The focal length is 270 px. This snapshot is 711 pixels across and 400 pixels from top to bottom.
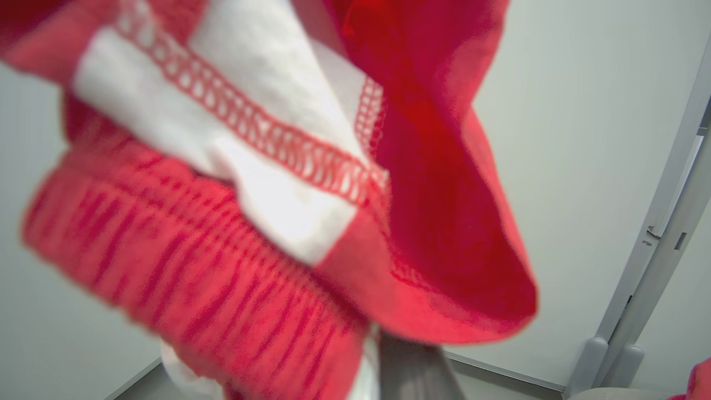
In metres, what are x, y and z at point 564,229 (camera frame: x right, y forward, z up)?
(0.418, 0.534, -0.061)

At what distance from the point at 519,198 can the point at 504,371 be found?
44.1cm

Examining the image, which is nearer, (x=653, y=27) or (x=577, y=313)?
(x=653, y=27)

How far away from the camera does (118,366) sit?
0.541m

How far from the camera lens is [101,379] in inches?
20.16

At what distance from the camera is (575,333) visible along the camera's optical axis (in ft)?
1.877

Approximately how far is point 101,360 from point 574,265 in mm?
965

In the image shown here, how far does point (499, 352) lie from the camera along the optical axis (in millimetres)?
645

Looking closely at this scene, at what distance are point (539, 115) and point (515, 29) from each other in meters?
0.159

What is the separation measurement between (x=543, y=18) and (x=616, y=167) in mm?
297

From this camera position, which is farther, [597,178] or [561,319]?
[561,319]

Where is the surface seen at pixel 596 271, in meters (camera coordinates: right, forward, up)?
(0.485, 0.530, -0.145)

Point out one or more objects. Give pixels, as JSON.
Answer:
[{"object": "blurred red garment", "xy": [434, 223]}, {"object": "grey post", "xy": [665, 240]}, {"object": "white panel", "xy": [278, 205]}]

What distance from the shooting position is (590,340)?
558 mm

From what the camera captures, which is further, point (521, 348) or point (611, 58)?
point (521, 348)

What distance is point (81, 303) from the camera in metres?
0.464

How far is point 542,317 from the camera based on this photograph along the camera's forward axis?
0.587m

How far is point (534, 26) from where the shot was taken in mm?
458
